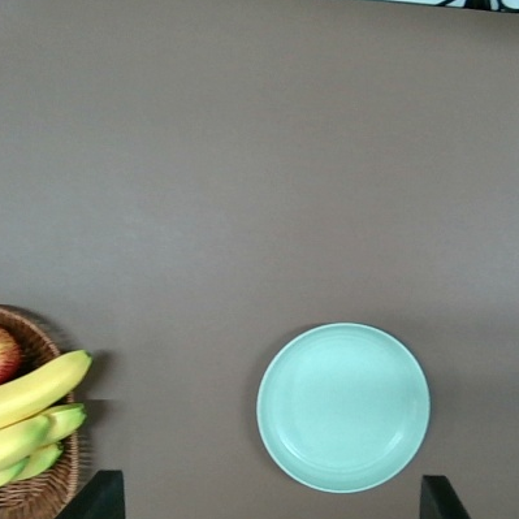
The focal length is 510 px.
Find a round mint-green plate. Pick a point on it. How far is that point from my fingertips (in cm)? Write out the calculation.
Where the fingertips would meet: at (272, 504), depth ≈ 16.4 cm
Round mint-green plate: at (345, 398), depth ≈ 59.7 cm
Ahead = object depth − fingertip depth = 59.7 − 16.4 = 43.3 cm
Right of the fingertips ≈ 5.9 cm
Down from the fingertips ≈ 3.8 cm
Straight-line distance = √(ahead² + right² + down²) = √(43.3² + 5.9² + 3.8²) = 43.9 cm
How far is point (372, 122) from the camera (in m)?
0.59
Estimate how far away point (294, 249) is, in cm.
59.1
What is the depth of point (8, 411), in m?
0.49
